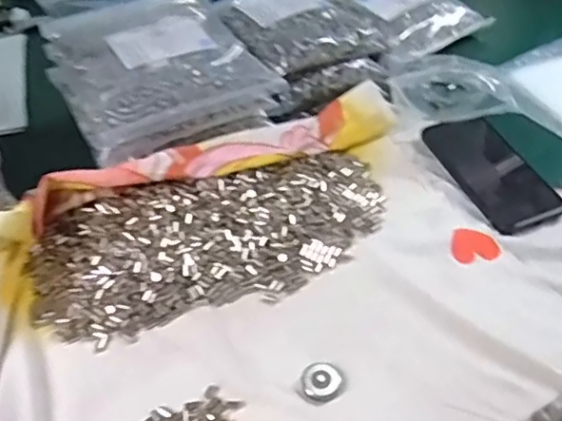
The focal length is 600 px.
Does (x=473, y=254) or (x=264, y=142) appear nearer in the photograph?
(x=473, y=254)

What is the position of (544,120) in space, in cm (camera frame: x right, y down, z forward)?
(30.7, -10.5, 69.7)

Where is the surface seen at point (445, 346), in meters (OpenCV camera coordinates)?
(0.134, 0.110, 0.489)

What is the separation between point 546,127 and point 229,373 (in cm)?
46.0

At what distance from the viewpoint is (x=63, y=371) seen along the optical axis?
1.592 ft

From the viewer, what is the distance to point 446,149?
0.653m

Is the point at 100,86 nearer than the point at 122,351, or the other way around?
the point at 122,351

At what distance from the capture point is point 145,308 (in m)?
0.523

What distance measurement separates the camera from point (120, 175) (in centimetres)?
57.3

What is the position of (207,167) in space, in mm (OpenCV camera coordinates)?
(-73, -43, 603)

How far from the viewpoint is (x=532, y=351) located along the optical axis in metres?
0.477

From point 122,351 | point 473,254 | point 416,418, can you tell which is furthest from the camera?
point 473,254

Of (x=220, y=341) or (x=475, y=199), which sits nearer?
(x=220, y=341)

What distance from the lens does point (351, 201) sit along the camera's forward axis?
61.0 cm

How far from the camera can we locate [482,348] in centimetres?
48.4

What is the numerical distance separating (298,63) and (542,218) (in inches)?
11.65

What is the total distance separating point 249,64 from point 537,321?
0.370 m

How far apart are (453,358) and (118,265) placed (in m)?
0.299

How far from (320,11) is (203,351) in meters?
0.408

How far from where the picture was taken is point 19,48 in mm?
831

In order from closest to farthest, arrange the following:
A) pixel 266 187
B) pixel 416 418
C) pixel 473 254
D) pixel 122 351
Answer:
pixel 416 418
pixel 122 351
pixel 473 254
pixel 266 187

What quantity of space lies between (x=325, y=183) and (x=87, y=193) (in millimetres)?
236

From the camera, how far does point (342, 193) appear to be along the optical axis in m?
0.620
